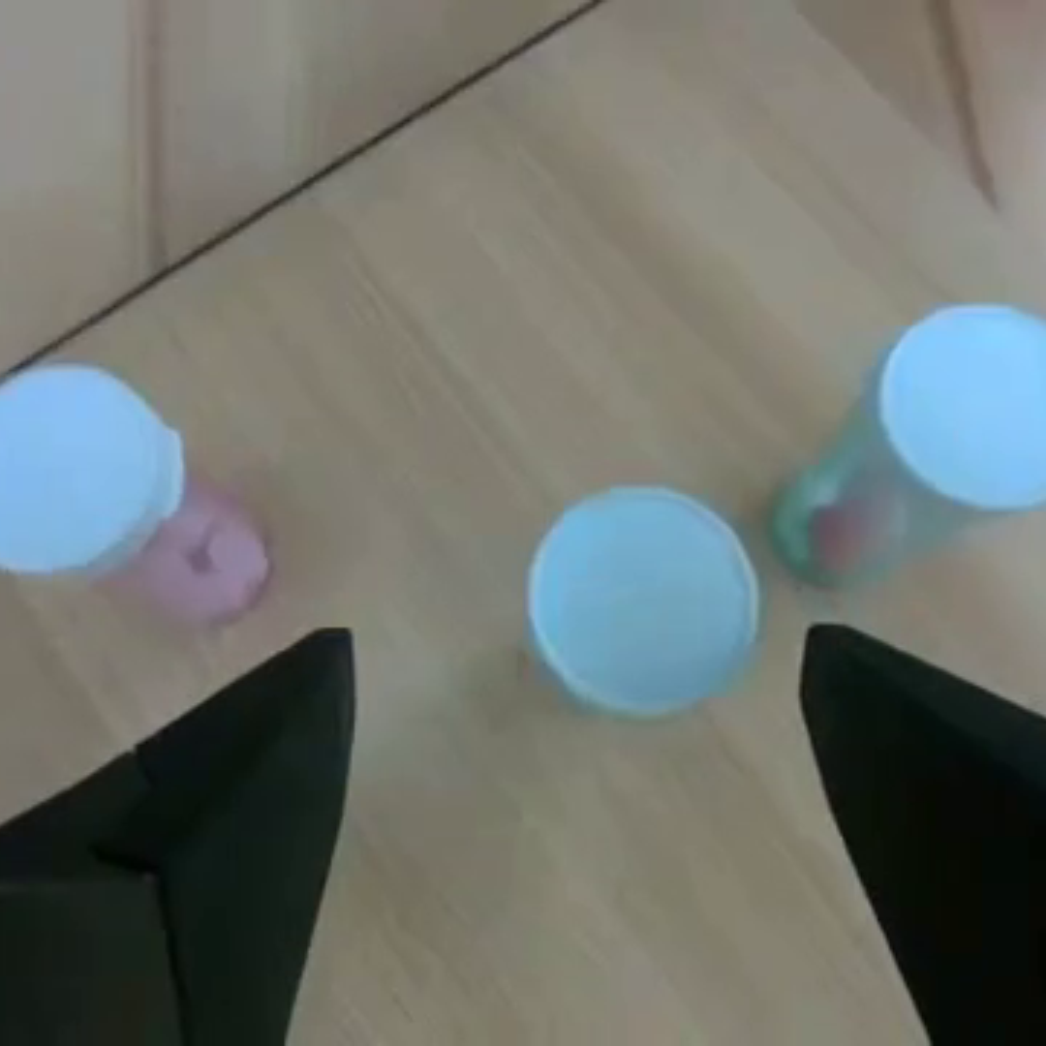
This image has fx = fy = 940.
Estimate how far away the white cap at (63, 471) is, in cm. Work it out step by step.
True span: about 2.5 cm
Edges: (63, 367), (63, 570)
Apparent span = 570 - 367 = 203 px
Distance from the camera = focal length * true span / apparent span = 940 * 2.5 / 203 = 11.6 cm
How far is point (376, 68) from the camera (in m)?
0.25
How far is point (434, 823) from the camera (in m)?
0.16
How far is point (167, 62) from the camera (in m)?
0.25
